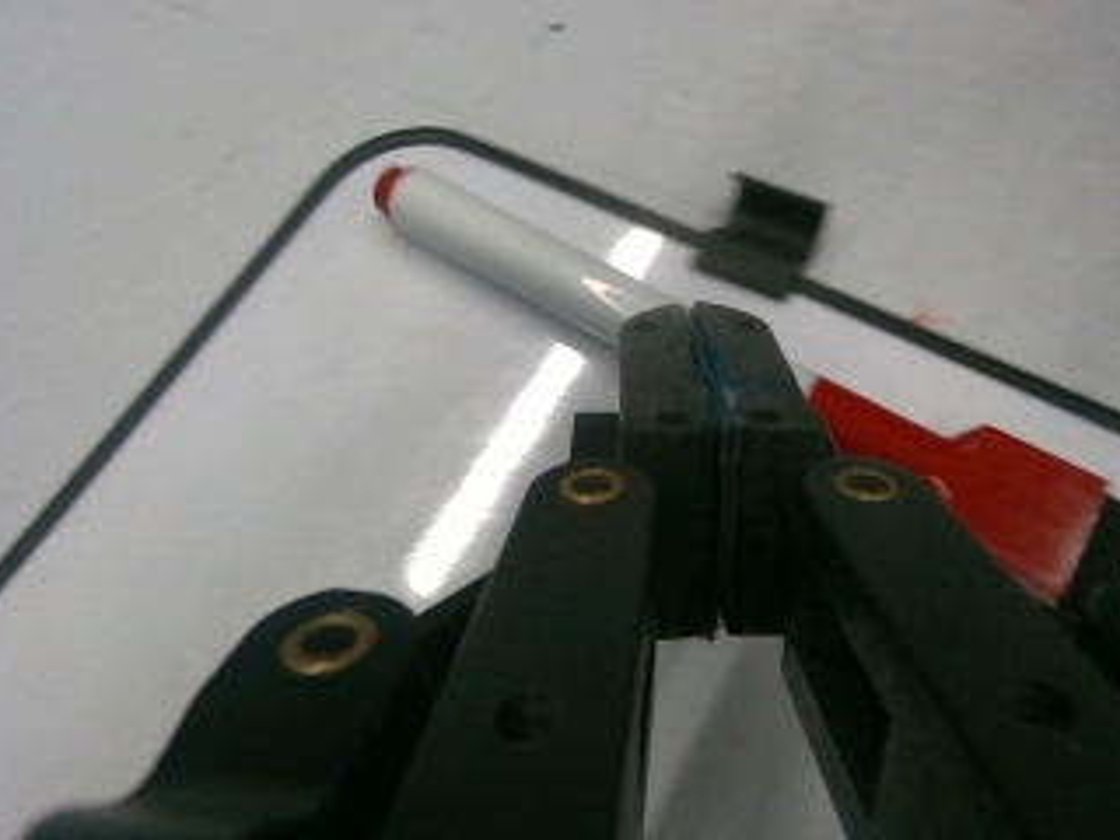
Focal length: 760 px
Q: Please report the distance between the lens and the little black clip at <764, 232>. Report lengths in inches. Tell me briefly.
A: The little black clip at <764, 232> is at a depth of 4.9 in.
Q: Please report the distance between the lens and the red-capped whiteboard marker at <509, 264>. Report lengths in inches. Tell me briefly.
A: The red-capped whiteboard marker at <509, 264> is at a depth of 4.7 in.
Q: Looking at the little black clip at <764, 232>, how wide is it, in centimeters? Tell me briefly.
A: The estimated width of the little black clip at <764, 232> is 1.5 cm.
